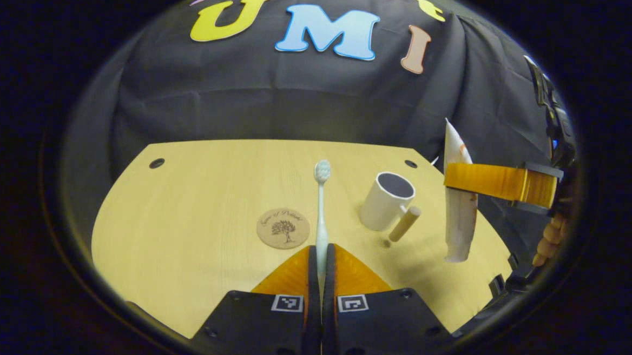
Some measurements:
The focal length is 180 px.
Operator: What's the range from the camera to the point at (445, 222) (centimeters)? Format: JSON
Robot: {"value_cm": 37.0}
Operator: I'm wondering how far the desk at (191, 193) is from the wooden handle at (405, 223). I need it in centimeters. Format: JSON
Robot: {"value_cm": 44.9}
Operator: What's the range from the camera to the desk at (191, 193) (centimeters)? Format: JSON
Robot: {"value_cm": 32.2}
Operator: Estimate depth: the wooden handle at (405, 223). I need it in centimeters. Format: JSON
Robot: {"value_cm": 24.9}
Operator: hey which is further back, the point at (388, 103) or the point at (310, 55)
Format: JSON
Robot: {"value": "point at (388, 103)"}
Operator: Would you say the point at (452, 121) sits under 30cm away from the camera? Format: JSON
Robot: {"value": false}
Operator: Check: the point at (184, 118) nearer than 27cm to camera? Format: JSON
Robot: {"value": false}
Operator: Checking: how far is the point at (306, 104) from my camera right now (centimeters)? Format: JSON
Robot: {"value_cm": 62.9}
